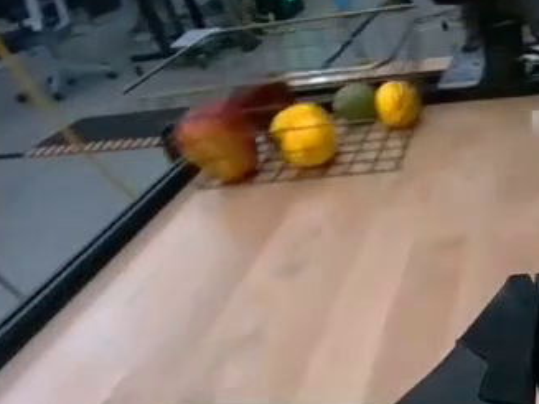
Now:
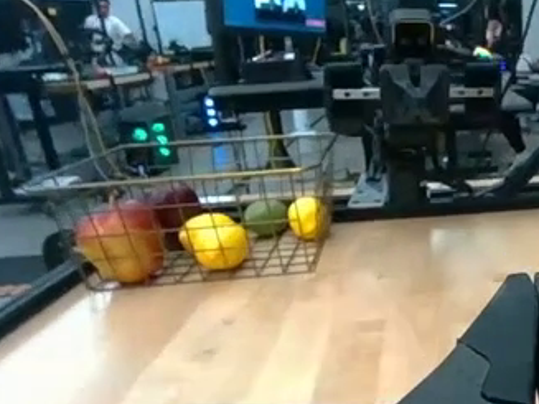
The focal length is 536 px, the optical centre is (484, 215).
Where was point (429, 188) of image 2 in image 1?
[529, 61]
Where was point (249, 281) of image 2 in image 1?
[338, 180]
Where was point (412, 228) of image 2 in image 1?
[509, 112]
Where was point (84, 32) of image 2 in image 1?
out of view
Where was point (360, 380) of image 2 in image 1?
[433, 311]
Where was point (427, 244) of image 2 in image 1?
[523, 135]
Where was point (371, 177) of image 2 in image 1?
[468, 45]
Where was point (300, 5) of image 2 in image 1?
out of view
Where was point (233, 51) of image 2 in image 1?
out of view
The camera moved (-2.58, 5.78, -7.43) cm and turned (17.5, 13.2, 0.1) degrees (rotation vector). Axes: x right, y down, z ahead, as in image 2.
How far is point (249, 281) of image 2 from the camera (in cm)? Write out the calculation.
In image 1: (338, 180)
Lens distortion: small
Without the rotation = (338, 180) rotated by (-17.5, -13.2, -0.1) degrees = (186, 352)
Shift in y = 352 - 281 = 71 px
Pixels from centre = 352 - 215 = 137 px
Depth = (focal length · move down - pixels from centre · move ahead) / shift = (536 · 5.78 - 137 · (-7.43)) / 71 = (3098.08 - (-1017.91)) / 71 = 4115.99 / 71 = 58.0 cm
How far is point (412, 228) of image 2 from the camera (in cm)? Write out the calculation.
In image 1: (509, 112)
Lens distortion: small
Without the rotation = (509, 112) rotated by (-17.5, -13.2, -0.1) degrees = (384, 278)
Shift in y = 278 - 228 = 50 px
Pixels from centre = 278 - 215 = 63 px
Depth = (focal length · move down - pixels from centre · move ahead) / shift = (536 · 5.78 - 63 · (-7.43)) / 50 = (3098.08 - (-468.09)) / 50 = 3566.17 / 50 = 71.3 cm
